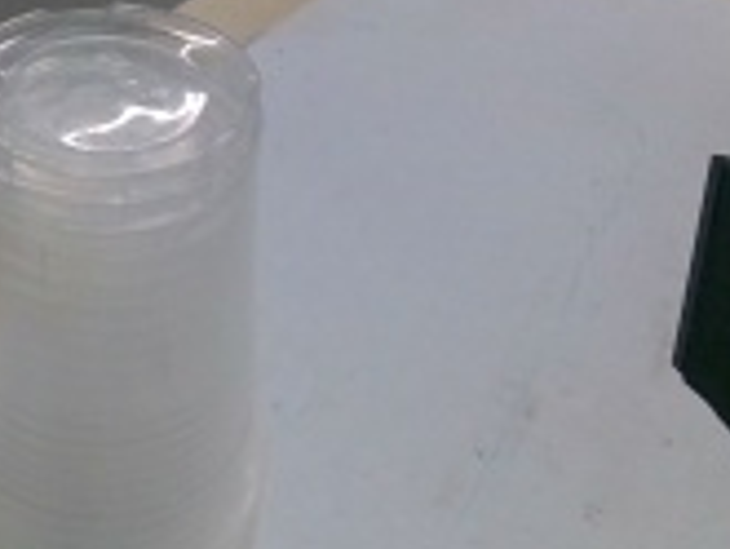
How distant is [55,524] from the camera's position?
0.552 feet

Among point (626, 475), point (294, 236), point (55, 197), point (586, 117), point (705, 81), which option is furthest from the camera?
point (705, 81)

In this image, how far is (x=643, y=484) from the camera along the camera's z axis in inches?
13.85

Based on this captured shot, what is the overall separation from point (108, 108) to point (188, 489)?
0.076 m

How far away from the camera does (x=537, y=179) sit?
1.555ft

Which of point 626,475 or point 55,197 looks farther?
point 626,475

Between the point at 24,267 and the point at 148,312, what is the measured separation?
0.020 meters

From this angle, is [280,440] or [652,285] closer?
[280,440]

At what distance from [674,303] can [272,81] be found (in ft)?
0.713

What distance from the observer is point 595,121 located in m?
0.522

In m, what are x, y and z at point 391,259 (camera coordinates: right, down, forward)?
(0.009, -0.007, 0.410)

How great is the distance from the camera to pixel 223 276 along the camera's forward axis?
0.502ft

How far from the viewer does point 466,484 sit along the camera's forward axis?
33.5 cm

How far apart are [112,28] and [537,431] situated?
25.3 centimetres

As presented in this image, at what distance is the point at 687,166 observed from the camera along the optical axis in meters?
0.507

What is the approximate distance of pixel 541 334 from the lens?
15.59 inches

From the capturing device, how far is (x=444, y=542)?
317mm

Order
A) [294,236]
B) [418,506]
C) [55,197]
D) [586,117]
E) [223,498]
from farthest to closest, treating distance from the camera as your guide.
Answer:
[586,117]
[294,236]
[418,506]
[223,498]
[55,197]

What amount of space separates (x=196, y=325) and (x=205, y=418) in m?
0.023

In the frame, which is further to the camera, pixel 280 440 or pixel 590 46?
pixel 590 46

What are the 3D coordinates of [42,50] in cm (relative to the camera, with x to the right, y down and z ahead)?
(-4.9, -3.4, 13.8)

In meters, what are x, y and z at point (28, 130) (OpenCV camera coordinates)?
(-0.047, -0.020, 0.128)

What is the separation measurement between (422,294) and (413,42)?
20.8 centimetres
